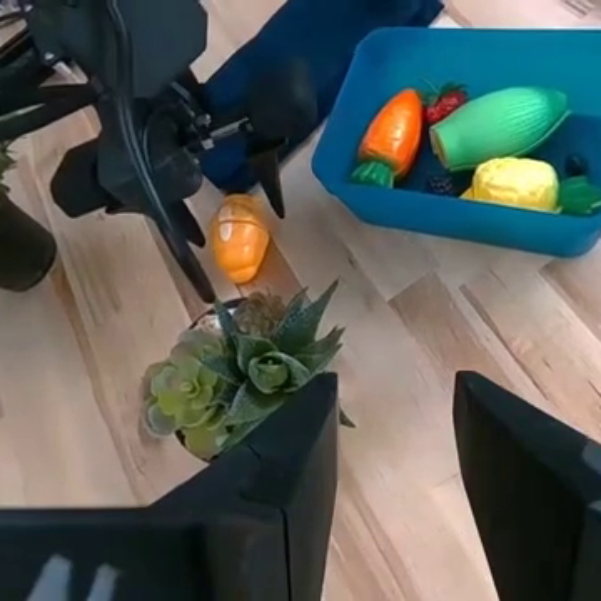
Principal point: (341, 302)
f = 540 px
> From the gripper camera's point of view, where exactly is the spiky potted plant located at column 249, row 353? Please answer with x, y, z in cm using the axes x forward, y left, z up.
(28.6, 5.4, -2.7)
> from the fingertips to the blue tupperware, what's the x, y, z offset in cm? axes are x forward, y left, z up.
(22.7, -13.9, 16.7)
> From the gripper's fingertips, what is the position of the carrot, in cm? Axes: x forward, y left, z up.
(27.1, -1.7, 13.2)
